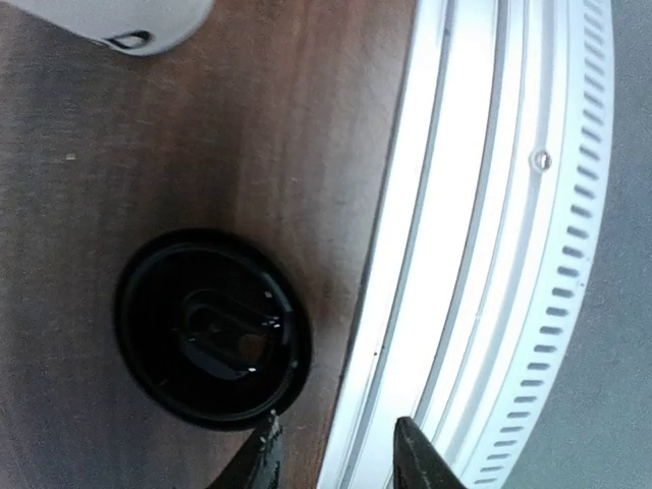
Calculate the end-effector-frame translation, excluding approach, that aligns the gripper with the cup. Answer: Left 3.1 inches; up 5.0 inches.
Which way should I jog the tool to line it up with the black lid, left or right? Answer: Left.
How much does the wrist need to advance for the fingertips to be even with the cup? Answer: ~2.4 inches.
